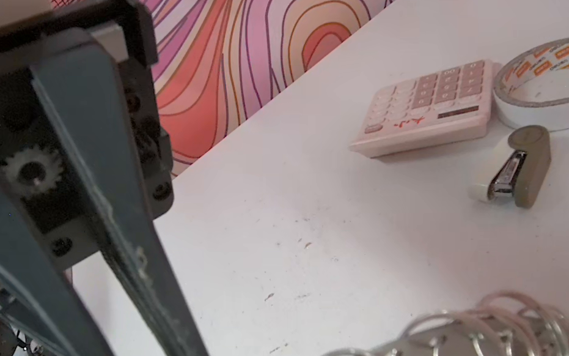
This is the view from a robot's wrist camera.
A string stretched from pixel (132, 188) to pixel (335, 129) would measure 46.6 centimetres.
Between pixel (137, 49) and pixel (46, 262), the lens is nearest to pixel (46, 262).
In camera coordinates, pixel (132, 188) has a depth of 8.9 centimetres.
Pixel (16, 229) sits 7.7 centimetres from the camera.
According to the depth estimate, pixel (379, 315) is 32.8 centimetres from the camera.
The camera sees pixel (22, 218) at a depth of 7.9 centimetres.
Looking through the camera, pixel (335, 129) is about 54.2 centimetres away.
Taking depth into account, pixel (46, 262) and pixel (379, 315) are 29.3 centimetres apart.
